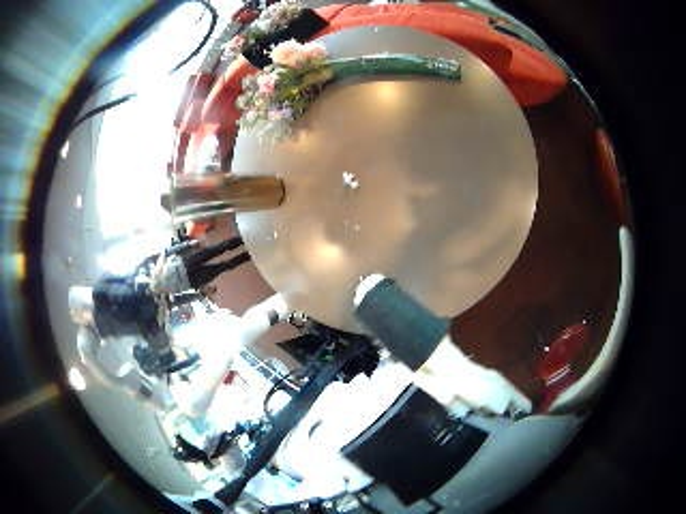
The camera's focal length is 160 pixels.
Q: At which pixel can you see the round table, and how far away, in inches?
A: (429, 193), 10 in
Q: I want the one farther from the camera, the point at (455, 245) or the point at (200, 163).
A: The point at (200, 163).
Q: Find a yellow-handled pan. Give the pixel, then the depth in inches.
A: Not in the image.
